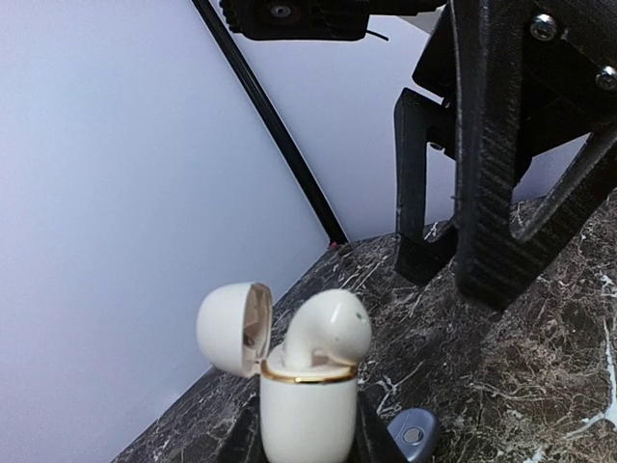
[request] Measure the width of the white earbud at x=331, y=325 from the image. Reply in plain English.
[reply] Best guess: 1.7 centimetres.
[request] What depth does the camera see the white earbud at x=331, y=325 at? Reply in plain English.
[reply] Close to 6.2 centimetres.
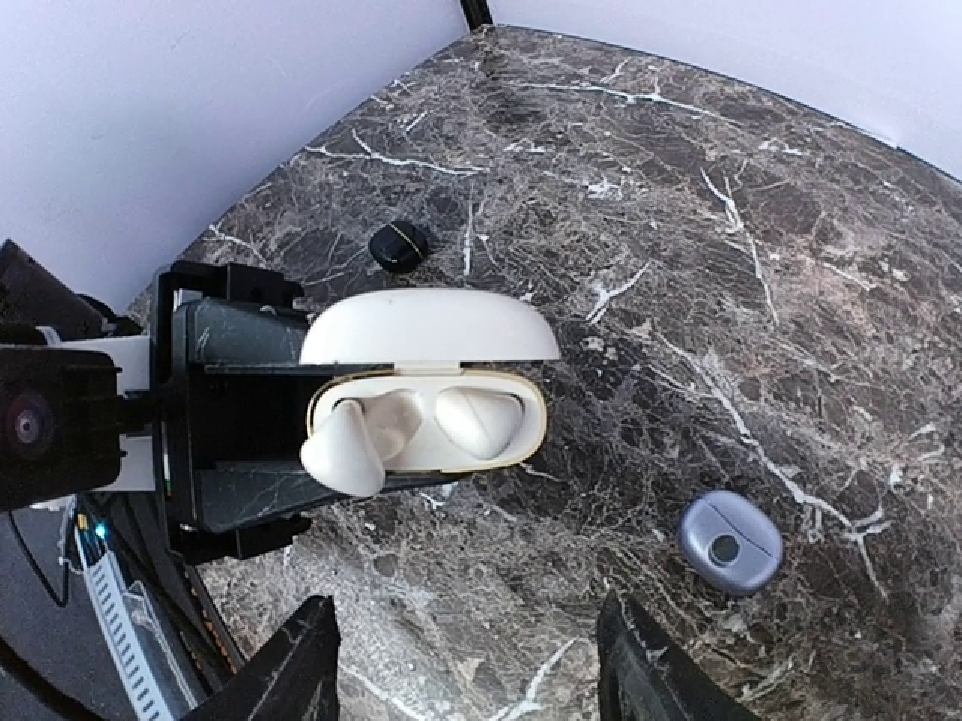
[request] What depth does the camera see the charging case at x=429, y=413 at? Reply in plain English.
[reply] Close to 11.1 centimetres.
